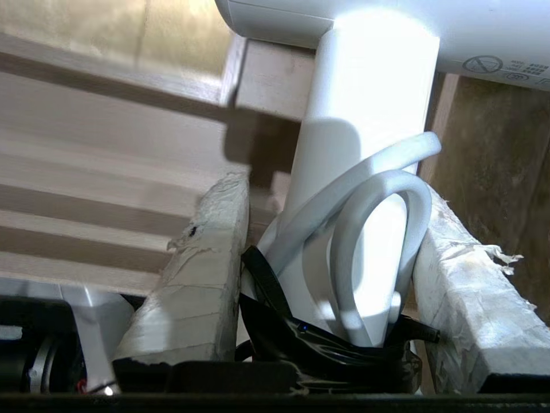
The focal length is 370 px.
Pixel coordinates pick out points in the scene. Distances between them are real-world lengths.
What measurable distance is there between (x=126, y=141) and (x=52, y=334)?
1.056 ft

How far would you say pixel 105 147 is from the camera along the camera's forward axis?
1.744 ft

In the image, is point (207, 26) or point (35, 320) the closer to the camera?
point (35, 320)

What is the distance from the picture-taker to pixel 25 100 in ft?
1.66

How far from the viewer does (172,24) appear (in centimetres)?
76.1

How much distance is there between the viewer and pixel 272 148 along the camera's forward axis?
57.7cm

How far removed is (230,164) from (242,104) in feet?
0.30

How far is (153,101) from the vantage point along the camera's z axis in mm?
532

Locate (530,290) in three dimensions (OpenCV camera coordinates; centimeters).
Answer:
(29.9, 9.9, 41.9)

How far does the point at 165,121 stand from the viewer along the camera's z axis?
542mm

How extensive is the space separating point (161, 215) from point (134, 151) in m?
0.10

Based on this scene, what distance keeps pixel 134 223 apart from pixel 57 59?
241mm

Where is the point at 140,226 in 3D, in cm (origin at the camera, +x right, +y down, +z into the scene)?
(-20.1, 3.0, 56.3)

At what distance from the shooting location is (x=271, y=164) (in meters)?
0.58

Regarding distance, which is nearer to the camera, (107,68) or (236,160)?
(107,68)

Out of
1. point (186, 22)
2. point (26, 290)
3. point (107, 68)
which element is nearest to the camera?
point (107, 68)

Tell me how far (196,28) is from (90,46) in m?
0.21

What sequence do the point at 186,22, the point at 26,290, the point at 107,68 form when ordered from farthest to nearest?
1. the point at 186,22
2. the point at 26,290
3. the point at 107,68

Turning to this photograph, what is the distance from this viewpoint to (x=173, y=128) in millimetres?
546

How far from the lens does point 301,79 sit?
0.56m

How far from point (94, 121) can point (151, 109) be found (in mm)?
78

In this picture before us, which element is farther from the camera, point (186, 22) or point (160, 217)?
point (186, 22)

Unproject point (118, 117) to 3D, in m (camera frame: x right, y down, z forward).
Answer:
(-0.219, -0.124, 0.528)
